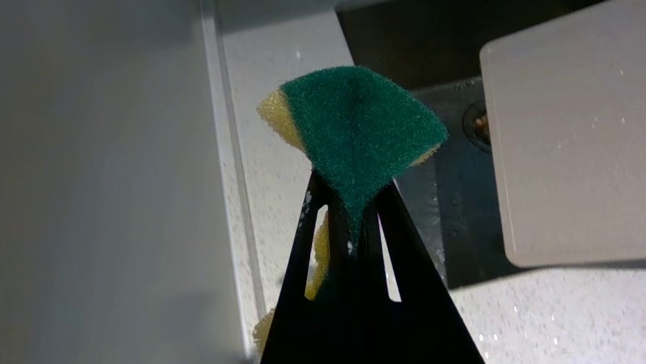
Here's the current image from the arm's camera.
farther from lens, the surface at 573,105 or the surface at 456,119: the surface at 456,119
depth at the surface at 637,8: 33.6 centimetres
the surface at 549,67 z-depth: 37.3 centimetres
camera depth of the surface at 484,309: 36.5 centimetres
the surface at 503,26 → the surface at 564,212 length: 45.1 centimetres
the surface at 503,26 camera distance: 68.9 centimetres
